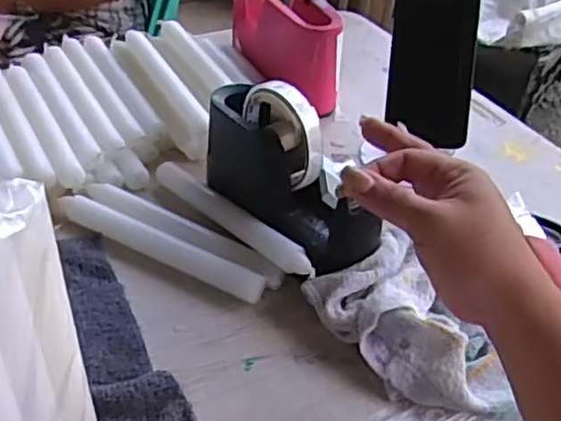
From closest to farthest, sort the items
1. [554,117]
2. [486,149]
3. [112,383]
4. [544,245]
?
1. [112,383]
2. [544,245]
3. [486,149]
4. [554,117]

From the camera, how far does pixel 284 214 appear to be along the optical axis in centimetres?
53.8

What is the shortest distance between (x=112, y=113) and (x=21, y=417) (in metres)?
0.383

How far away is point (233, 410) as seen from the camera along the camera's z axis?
1.421ft

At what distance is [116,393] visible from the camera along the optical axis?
1.380 ft

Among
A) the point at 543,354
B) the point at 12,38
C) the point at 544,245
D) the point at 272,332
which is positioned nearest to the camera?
the point at 543,354

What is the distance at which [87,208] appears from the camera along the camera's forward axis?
1.860 feet

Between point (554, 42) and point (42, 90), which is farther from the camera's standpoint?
point (554, 42)

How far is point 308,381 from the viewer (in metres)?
0.458

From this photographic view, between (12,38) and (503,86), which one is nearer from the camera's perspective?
(12,38)

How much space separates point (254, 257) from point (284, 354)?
0.089 metres

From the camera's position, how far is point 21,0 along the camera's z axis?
47.02 inches

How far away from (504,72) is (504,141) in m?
1.462

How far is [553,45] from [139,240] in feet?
6.106

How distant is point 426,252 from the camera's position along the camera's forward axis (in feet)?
1.148

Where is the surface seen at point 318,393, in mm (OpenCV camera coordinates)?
(26, 125, 452)

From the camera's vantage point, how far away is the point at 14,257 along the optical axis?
0.271 m

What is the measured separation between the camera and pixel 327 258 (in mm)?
502

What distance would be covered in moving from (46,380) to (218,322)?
193 mm

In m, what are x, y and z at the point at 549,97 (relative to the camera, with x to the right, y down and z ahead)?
(0.979, -0.409, 2.414)

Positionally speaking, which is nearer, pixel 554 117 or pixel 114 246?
pixel 114 246

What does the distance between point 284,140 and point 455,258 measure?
208mm

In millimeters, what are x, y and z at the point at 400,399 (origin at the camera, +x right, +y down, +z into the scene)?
(82, 129, 450)
